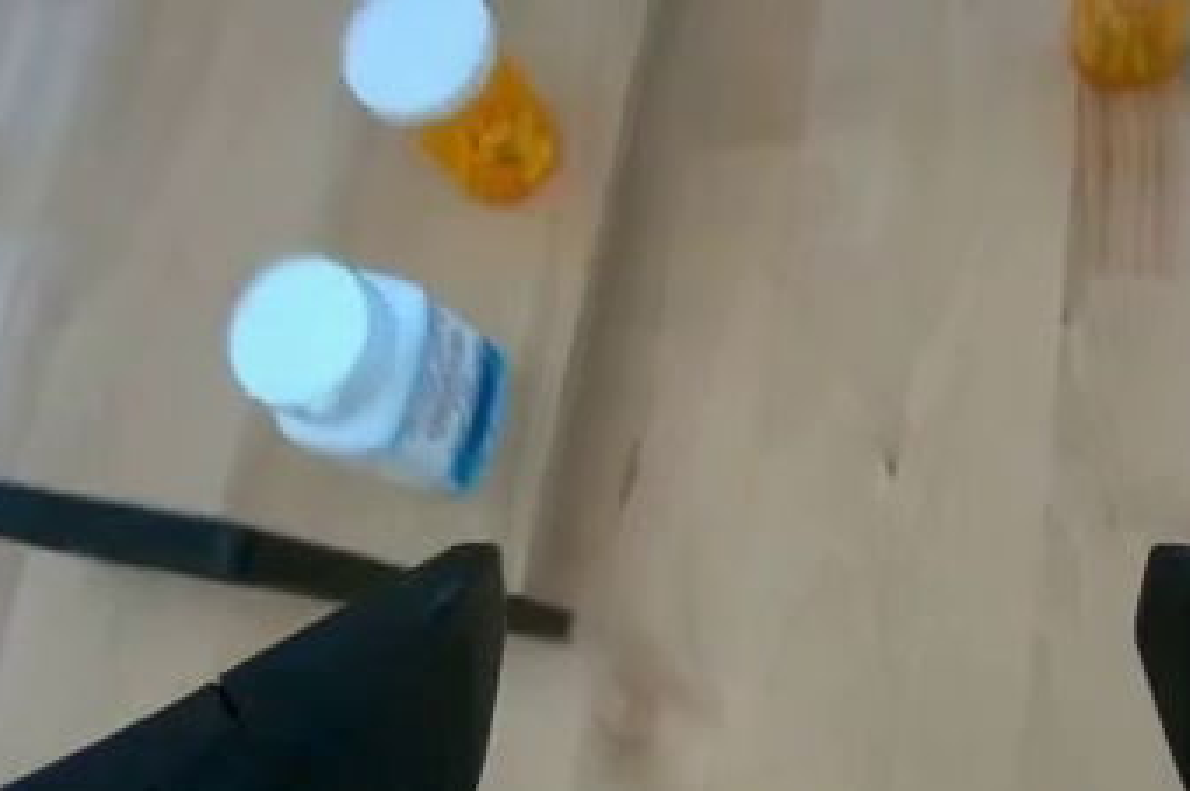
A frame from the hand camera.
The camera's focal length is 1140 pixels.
Would a ruler show the white bottle near [379, 376] as wider than 40 millimetres?
Answer: Yes.
What depth does the camera see the white bottle near [379, 376] at?
Answer: 291 millimetres.
Depth to the orange bottle near [435, 78], please.
Answer: 315 millimetres.
